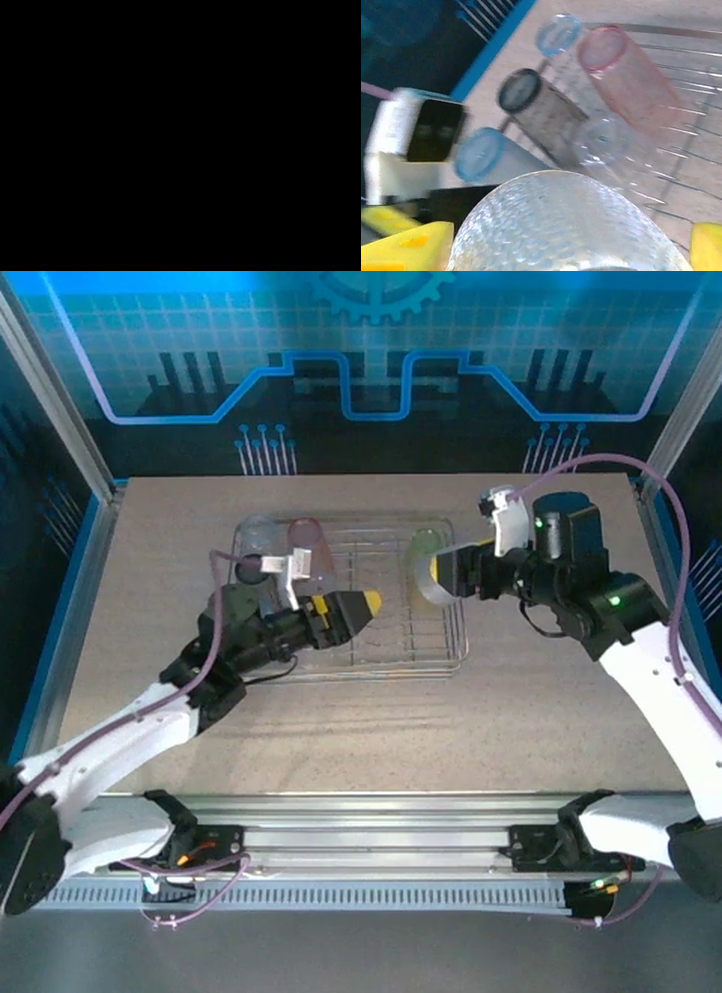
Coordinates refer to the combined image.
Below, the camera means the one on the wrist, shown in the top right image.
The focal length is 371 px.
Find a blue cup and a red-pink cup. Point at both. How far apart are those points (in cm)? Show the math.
Blue cup: at (487, 153), depth ≈ 39.9 cm
Red-pink cup: at (627, 75), depth ≈ 38.3 cm
Offset across the image ≈ 17.0 cm
Depth offset = 39.9 − 38.3 = 1.6 cm
Distance = √(offset across the image² + depth offset²) = √(17.0² + 1.6²) = 17.1 cm
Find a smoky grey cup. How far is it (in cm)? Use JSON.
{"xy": [531, 103], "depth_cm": 41.7}
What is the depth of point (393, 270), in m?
0.070
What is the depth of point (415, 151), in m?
0.221
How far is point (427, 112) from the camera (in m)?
0.223
